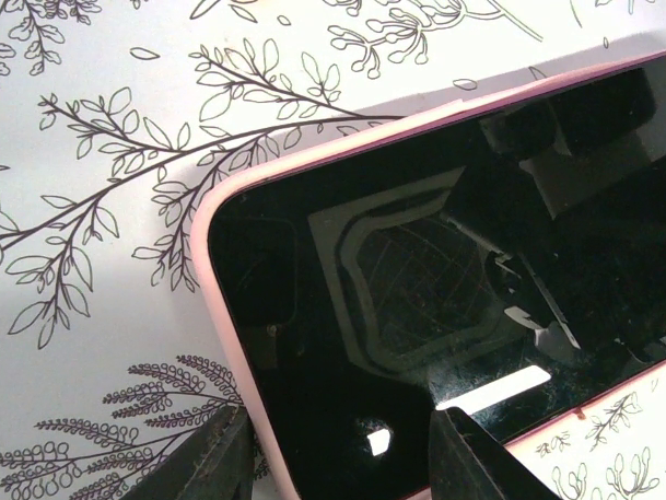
The separation between the fingertips and the pink soft-edged phone case at (215,317) measures 3 cm.
